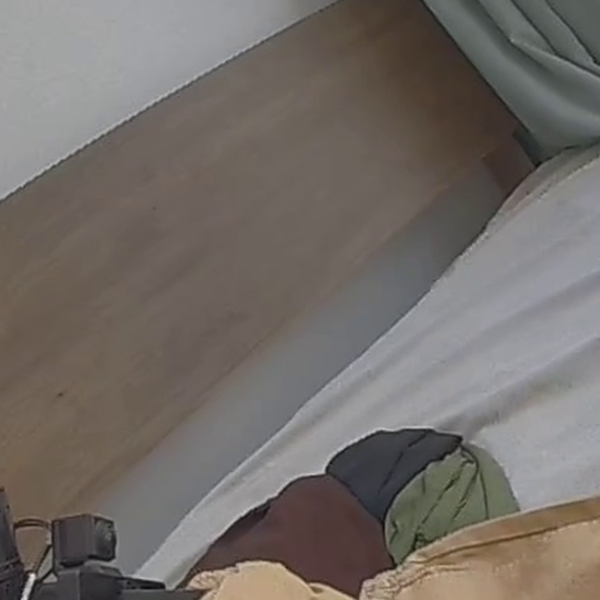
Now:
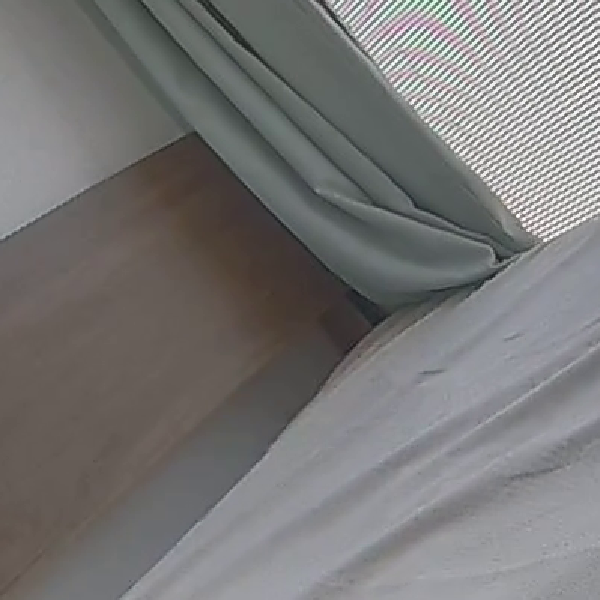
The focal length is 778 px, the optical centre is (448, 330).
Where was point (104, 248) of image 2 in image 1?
[318, 72]
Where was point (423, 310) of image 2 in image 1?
[592, 154]
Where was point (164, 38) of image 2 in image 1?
out of view
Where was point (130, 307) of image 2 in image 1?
[339, 126]
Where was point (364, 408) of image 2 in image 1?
[562, 226]
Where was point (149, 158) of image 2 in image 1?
out of view
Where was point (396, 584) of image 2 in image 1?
out of view
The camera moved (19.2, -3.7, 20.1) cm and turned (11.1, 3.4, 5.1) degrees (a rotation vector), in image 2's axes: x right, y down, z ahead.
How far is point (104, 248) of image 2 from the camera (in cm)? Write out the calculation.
Same point in image 1: (318, 72)
Lens distortion: too large to triangulate
Depth: about 110.7 cm
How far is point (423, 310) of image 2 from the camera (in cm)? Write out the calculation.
Same point in image 1: (592, 154)
Lens distortion: small
Corrected for the turn = (592, 154) rotated by (-11.1, -3.4, -5.1) degrees = (533, 299)
Parallax in x = 533 - 423 = 110 px
Pixels from centre = 533 - 448 = 85 px
Depth = (focal length * move right - pixels from centre * move ahead) / parallax = (778 * 19.2 - 85 * 20.1) / 110 = (14937.6 - 1708.5) / 110 = 13229.1 / 110 = 120.3 cm
